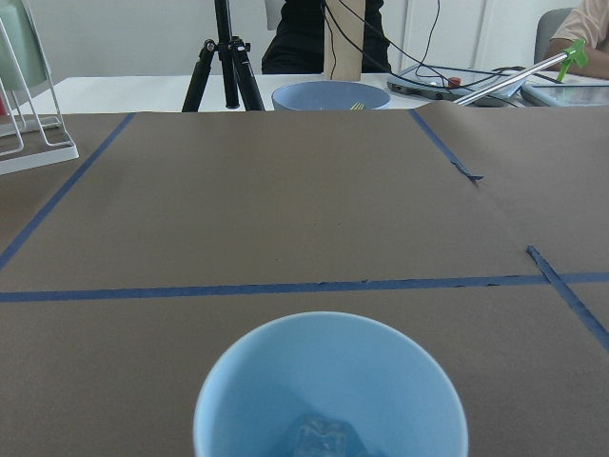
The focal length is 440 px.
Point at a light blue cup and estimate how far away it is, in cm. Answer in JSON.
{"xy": [337, 366], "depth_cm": 18.9}
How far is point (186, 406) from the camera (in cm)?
22.7
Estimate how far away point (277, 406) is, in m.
0.190
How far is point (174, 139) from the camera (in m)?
0.544
